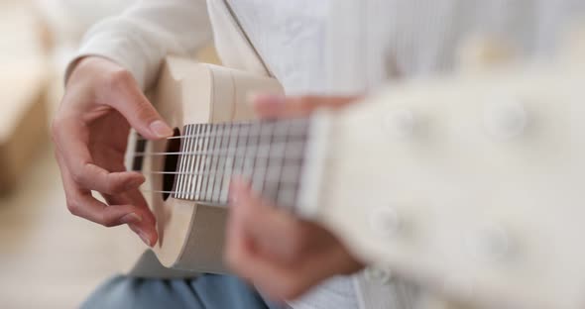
**Question:** In the actual world, the sound hole @ <171, 164> is how far from the wooden ukulele body @ <182, 109>, in m?
**Answer:** Looks like 0.037 meters.

**Question:** I'd like the real length of the sound hole @ <171, 164>, please. (in m)
**Answer:** It comes to about 0.048 meters.

